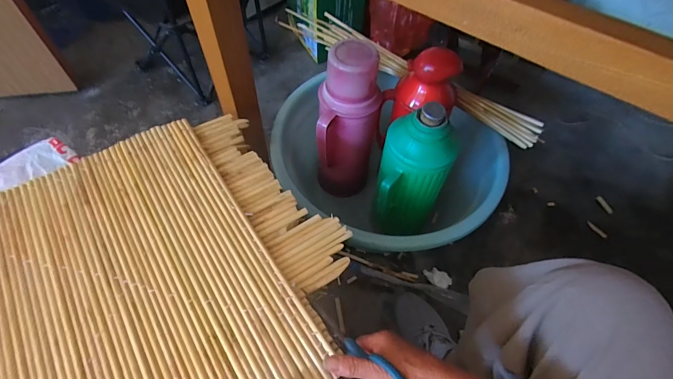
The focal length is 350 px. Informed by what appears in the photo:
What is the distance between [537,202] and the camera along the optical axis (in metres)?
0.862

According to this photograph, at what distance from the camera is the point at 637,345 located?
29.7cm

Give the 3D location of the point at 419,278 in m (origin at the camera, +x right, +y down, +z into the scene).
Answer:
(0.181, 0.194, 0.765)

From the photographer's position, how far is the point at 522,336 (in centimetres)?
37.0

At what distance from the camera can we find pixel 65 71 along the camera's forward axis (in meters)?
0.925

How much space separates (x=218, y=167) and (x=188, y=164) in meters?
0.044

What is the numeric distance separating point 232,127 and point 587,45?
1.566 ft

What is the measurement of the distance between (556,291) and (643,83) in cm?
22.0

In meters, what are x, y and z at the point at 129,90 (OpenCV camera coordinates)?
(-0.609, -0.291, 1.030)

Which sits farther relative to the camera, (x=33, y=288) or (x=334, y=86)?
(x=334, y=86)

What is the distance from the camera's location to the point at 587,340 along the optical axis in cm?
31.9

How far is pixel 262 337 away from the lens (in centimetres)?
39.2

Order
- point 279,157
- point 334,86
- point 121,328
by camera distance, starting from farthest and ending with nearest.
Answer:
point 279,157, point 334,86, point 121,328

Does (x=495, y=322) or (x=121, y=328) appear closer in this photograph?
(x=121, y=328)

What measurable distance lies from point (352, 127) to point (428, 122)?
0.533ft

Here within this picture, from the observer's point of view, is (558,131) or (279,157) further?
(558,131)

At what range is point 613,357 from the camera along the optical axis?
30.3 centimetres

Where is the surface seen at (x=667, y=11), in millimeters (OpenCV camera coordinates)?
(818, -440, 865)

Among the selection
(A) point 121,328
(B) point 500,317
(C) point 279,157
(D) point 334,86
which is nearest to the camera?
(A) point 121,328

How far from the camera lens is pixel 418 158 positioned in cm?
57.4

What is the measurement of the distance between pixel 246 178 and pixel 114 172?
0.617 ft

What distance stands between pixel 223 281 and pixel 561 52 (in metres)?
0.402

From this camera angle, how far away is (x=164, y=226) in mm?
464
